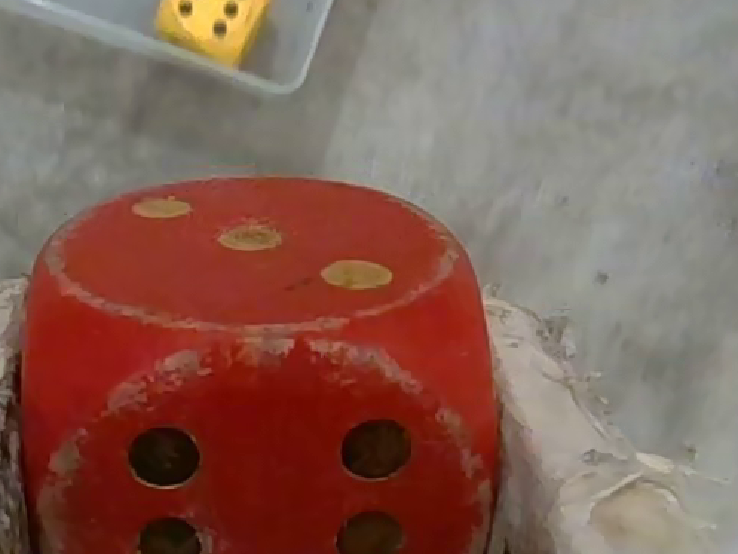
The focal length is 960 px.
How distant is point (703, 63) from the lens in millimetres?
597

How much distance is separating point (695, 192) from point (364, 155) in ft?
0.62

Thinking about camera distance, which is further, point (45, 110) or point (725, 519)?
point (725, 519)

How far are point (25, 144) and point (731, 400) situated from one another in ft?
1.42

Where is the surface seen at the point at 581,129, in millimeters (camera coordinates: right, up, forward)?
(114, 81, 585)

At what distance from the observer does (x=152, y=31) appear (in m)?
0.54

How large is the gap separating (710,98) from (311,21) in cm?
22.9

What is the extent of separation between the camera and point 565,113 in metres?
0.58

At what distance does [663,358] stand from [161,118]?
12.61 inches

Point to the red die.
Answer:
(257, 429)

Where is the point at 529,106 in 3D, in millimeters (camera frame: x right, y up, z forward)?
(85, 94, 580)

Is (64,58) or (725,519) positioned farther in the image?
(725,519)

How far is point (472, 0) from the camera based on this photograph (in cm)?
57.5

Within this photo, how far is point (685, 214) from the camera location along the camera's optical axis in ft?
1.95

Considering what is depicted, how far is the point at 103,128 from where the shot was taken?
1.769 feet

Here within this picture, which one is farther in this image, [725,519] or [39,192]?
[725,519]

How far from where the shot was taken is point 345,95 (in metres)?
0.56

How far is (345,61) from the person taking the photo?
22.12 inches
